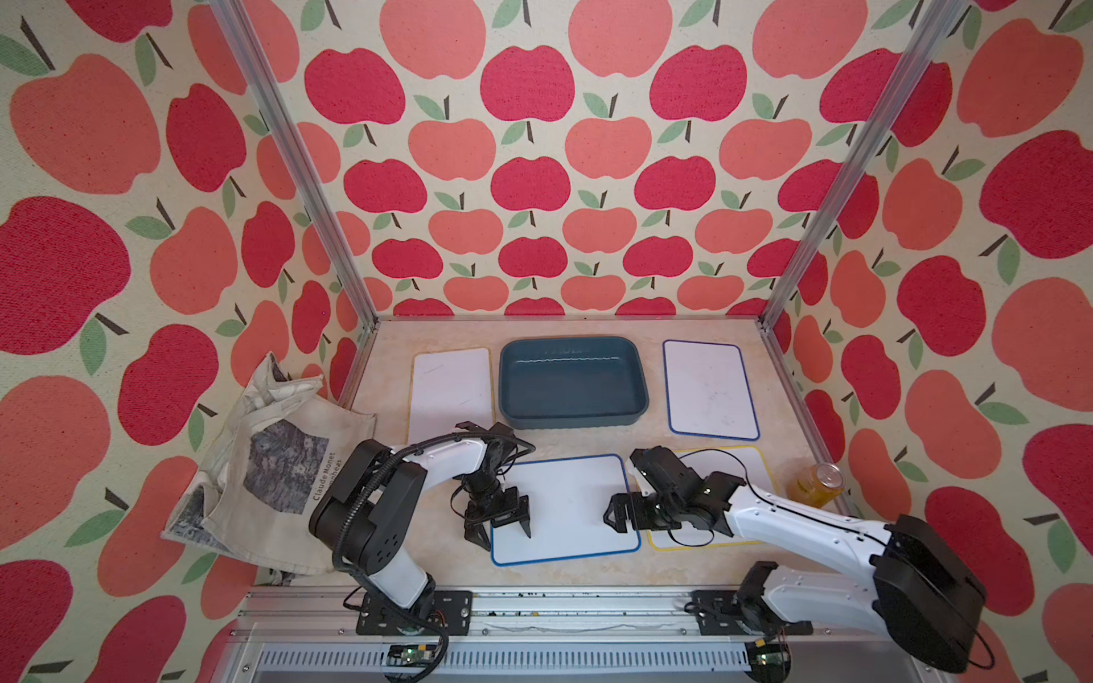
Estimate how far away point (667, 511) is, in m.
0.70
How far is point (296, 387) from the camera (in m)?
0.84
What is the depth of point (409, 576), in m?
0.61
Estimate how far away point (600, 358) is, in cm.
112.8
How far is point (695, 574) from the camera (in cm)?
80.0
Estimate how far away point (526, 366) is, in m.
1.12
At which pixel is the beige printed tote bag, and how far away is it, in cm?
(284, 449), 82.2 cm
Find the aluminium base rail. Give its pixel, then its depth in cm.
(264, 643), 72.9 cm
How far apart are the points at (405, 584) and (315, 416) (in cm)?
49.6
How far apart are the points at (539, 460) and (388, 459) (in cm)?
48.5
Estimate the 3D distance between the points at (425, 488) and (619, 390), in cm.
65.1
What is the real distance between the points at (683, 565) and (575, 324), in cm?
68.1
